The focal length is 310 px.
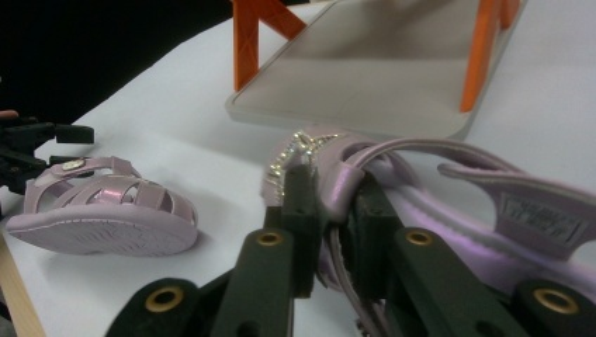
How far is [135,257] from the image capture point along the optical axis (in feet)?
0.786

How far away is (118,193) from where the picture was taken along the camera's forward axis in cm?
18.4

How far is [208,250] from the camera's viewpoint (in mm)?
218

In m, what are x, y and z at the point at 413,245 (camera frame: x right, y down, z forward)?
(0.025, 0.017, 0.066)

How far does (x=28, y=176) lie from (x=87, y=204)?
7.65 inches

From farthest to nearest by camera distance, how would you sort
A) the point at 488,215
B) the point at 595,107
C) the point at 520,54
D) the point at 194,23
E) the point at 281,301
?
1. the point at 194,23
2. the point at 520,54
3. the point at 595,107
4. the point at 488,215
5. the point at 281,301

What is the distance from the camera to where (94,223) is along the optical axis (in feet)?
0.588

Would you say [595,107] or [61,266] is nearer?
[595,107]

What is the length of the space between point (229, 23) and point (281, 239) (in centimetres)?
60.8

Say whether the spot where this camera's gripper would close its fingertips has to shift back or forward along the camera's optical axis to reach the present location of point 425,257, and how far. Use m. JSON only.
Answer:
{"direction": "back", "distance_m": 0.050}

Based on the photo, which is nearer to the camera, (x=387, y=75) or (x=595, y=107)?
(x=595, y=107)

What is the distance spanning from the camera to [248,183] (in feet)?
0.830

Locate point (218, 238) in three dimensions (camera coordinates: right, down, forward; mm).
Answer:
(-58, 51, 223)

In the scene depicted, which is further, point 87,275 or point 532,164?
point 87,275

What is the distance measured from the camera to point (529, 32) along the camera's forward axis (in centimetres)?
25.7

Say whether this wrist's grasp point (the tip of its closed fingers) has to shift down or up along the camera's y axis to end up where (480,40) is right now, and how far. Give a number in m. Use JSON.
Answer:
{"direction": "up", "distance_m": 0.088}

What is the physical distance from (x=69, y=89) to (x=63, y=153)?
50.8cm

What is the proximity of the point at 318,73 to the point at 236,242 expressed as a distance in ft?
0.630

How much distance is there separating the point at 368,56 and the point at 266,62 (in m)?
0.130

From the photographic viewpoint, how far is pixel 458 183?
18.6cm

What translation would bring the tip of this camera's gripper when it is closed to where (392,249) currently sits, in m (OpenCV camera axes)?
(0.013, 0.012, -0.043)

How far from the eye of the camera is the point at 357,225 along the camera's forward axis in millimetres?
81

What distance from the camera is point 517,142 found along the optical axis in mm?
191

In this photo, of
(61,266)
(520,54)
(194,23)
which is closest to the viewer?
(520,54)

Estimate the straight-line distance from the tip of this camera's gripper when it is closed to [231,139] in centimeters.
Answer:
21.0

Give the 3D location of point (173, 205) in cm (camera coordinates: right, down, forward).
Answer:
(-7.9, 2.4, 19.4)

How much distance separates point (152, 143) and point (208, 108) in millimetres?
78
